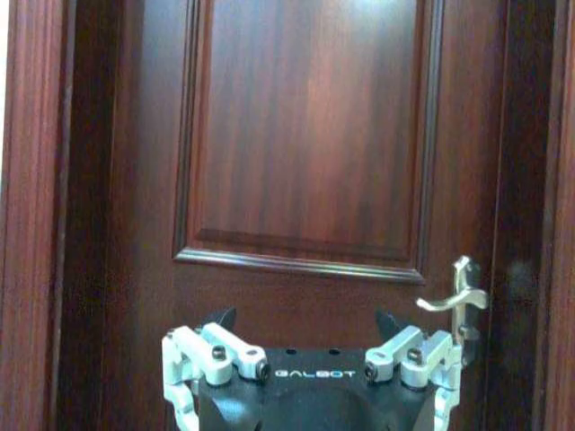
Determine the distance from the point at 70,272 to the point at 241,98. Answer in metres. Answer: approx. 0.319 metres
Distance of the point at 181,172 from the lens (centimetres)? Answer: approx. 49.0 centimetres
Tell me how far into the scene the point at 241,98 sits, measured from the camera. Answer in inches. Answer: approx. 19.6 inches
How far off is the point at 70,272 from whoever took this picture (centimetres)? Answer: approx. 40.0 centimetres
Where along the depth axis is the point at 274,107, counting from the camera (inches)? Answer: approx. 19.6 inches
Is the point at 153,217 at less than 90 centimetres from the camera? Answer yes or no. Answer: yes
